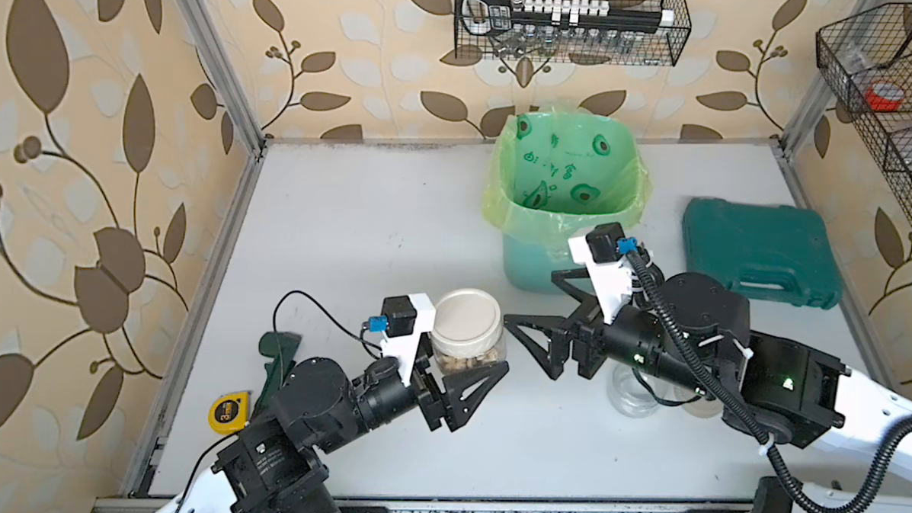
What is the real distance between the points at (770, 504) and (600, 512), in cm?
22.8
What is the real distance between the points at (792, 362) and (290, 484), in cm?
46.7
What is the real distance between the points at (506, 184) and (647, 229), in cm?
40.1
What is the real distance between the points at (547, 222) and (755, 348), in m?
0.336
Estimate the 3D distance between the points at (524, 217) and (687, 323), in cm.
36.8
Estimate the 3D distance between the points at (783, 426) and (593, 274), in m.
0.197
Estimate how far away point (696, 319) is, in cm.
45.2
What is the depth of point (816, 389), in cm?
46.6
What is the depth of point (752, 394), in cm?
47.4
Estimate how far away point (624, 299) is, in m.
0.587
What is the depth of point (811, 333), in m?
0.949
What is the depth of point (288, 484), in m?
0.526
